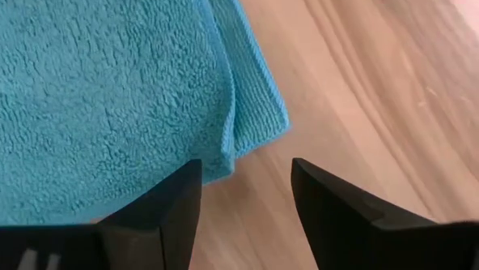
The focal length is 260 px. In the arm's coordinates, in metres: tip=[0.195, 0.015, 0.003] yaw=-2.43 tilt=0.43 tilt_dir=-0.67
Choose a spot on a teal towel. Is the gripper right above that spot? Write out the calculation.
Teal towel: at (118, 87)
Where the gripper would land: (250, 166)
Offset right in the picture ≈ -0.066 m
Offset up in the picture ≈ 0.038 m
Picture right, in the arm's axes = (cos(yaw), sin(yaw)) = (cos(-2.43), sin(-2.43)) = (-0.757, -0.653)
Picture up, in the arm's axes = (-sin(yaw), cos(yaw)) = (0.653, -0.757)
Move = offset right × picture right + offset up × picture up = -0.066 × (-0.757, -0.653) + 0.038 × (0.653, -0.757) = (0.075, 0.014) m
New position = tip + move = (0.195, 0.015) + (0.075, 0.014) = (0.270, 0.029) m
Distance to move = √(0.075² + 0.014²) = 0.076 m
Lined up (within 0.02 m)? 0.076 ≥ 0.02, so no
